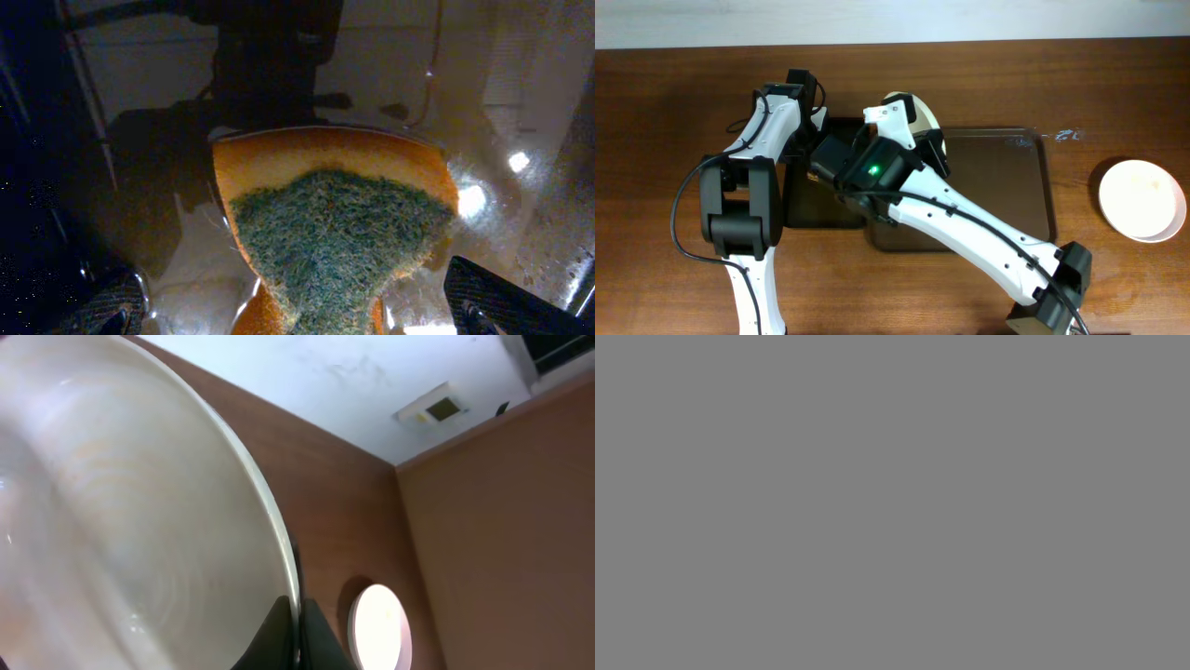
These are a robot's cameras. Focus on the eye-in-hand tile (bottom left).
Q: What's the distance to the spot at pixel [510, 649] from the camera position? Use a full sentence.
A: The image puts the spot at pixel [510, 649] at a depth of 64.1 centimeters.
Q: quick q: the spot at pixel [549, 410] under 30 centimeters from the cam?
A: nope
Q: Measure how far the spot at pixel [232, 381] and the spot at pixel [510, 649] are from each other. Use a full sentence.
A: Going straight from the spot at pixel [232, 381] to the spot at pixel [510, 649] covers 79.6 centimeters.
Q: i need the depth for the spot at pixel [315, 577]
Use a full sentence.
A: The spot at pixel [315, 577] has a depth from the camera of 52.4 centimeters.
Q: I'd like to know the distance between the spot at pixel [315, 577] and the spot at pixel [549, 410]. Use a full sentence.
A: The straight-line distance between the spot at pixel [315, 577] and the spot at pixel [549, 410] is 65.2 centimeters.
Q: Compute the norm of the vector from the spot at pixel [578, 544] to the spot at pixel [183, 652]. Use a full sentence.
A: Between the spot at pixel [578, 544] and the spot at pixel [183, 652], the distance is 78.1 centimeters.
